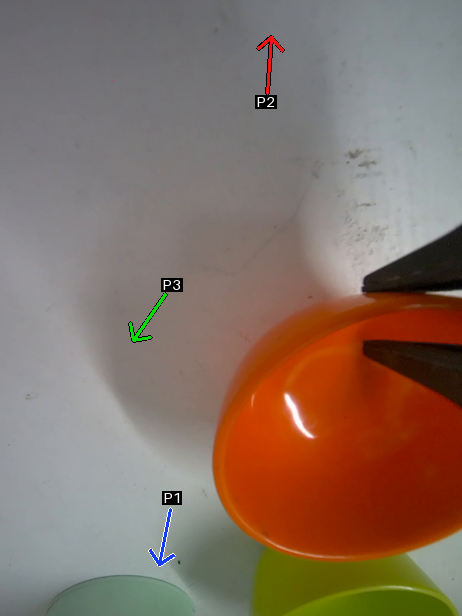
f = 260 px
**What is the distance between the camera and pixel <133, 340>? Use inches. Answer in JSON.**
{"estimate_in": 5.0}

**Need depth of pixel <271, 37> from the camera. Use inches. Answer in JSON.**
{"estimate_in": 3.9}

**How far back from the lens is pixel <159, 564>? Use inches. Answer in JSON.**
{"estimate_in": 6.9}

